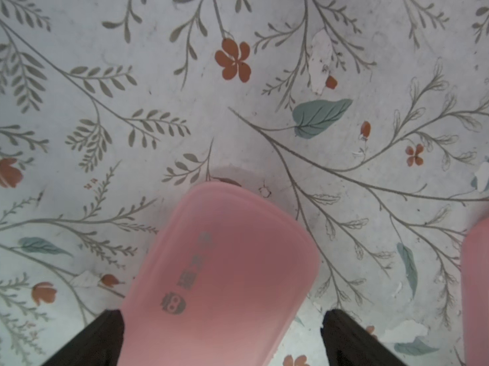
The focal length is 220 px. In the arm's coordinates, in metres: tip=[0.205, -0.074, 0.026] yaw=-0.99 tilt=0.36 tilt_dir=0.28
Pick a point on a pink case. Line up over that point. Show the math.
Pink case: pixel (223, 282)
Where the gripper would land: (225, 294)
Gap right in the picture ~ -0.002 m
Gap up in the picture ~ 0.006 m
Picture right, in the arm's axes = (cos(yaw), sin(yaw)) = (cos(-0.99), sin(-0.99)) = (0.549, -0.836)
Picture up, in the arm's axes = (-sin(yaw), cos(yaw)) = (0.836, 0.549)
Move = gap right * picture right + gap up * picture up = -0.002 * (0.549, -0.836) + 0.006 * (0.836, 0.549) = (0.004, 0.005) m
Goal = tip + move = (0.205, -0.074) + (0.004, 0.005) = (0.209, -0.069) m
Length of the move = sqrt(0.004**2 + 0.005**2) = 0.006 m
Already lined up (within 0.02 m)? 0.006 < 0.02, so yes
